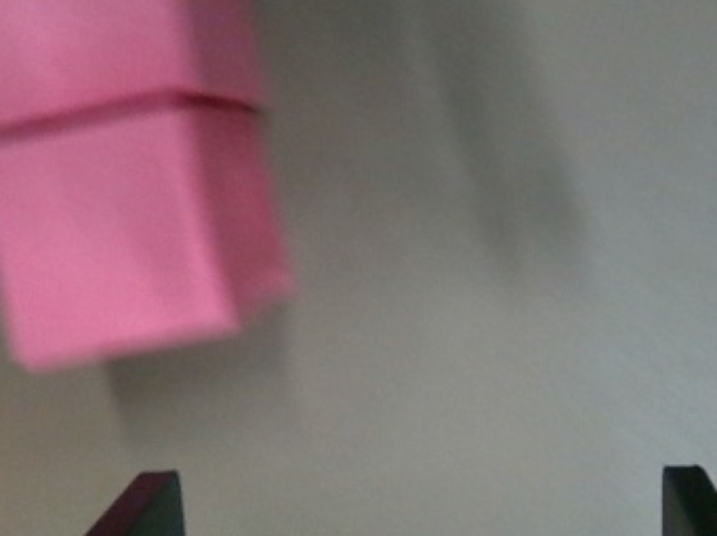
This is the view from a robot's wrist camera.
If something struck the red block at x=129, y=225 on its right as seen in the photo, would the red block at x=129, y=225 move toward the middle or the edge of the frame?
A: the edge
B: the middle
A
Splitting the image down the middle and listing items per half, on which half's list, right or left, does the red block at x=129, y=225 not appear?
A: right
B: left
A
